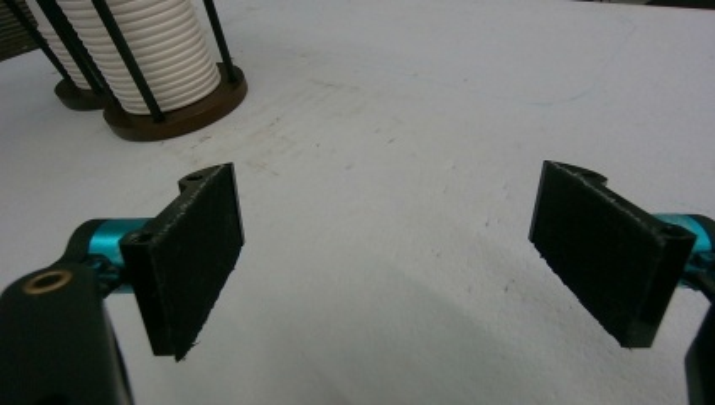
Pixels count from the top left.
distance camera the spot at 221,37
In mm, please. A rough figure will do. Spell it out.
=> two hundred sixty-four millimetres
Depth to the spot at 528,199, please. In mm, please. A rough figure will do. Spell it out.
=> one hundred sixty-eight millimetres
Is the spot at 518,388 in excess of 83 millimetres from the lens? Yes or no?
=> yes
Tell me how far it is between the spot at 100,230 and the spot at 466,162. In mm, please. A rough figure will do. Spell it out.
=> one hundred sixty-four millimetres
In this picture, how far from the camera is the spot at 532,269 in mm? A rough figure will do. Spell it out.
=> one hundred forty-two millimetres
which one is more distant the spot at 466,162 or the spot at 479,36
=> the spot at 479,36
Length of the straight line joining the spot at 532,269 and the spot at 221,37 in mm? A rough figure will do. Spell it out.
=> two hundred fifty-one millimetres
